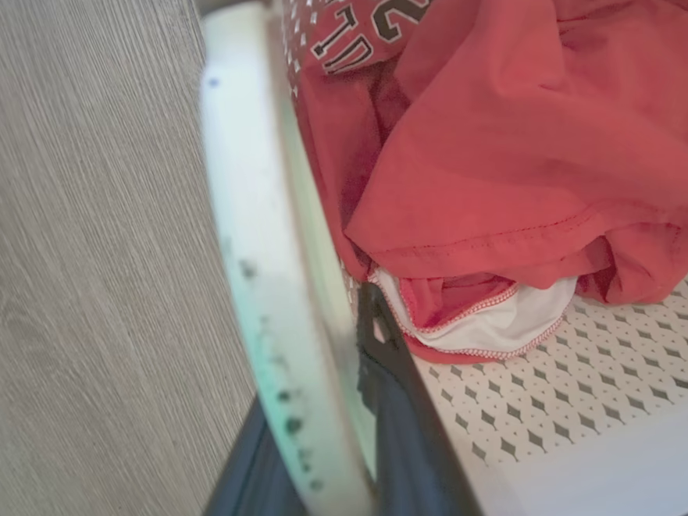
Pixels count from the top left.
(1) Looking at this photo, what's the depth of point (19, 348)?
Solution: Approximately 31.8 cm.
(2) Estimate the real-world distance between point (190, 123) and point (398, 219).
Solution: approx 22.6 cm
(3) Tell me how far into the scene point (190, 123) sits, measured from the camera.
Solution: Somewhere near 30.4 cm.
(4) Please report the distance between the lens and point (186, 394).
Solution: 34.1 cm, roughly.
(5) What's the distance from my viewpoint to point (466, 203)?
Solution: Somewhere near 15.0 cm.
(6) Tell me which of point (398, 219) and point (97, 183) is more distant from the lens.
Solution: Probably point (97, 183).
